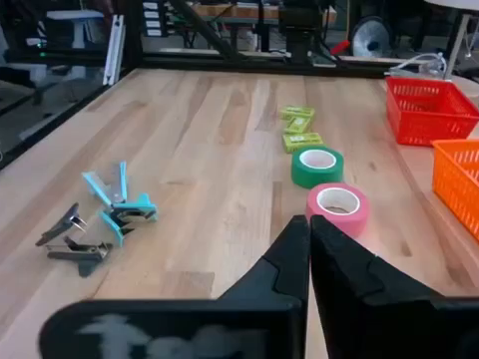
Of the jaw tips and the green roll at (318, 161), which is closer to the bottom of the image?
the jaw tips
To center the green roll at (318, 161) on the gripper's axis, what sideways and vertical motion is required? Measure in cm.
2.9 right, then 6.1 down
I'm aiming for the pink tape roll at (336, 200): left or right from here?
right
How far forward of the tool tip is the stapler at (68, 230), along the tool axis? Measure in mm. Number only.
154
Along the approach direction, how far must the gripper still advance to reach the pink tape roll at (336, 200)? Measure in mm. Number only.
209
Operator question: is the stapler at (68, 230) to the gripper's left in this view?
yes
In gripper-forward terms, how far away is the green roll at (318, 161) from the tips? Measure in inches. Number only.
11.1
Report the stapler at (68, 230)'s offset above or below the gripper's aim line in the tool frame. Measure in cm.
8.6 down
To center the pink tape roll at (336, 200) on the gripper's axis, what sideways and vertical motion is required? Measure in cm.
4.1 right, then 8.2 down
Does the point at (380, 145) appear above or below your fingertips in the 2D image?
above
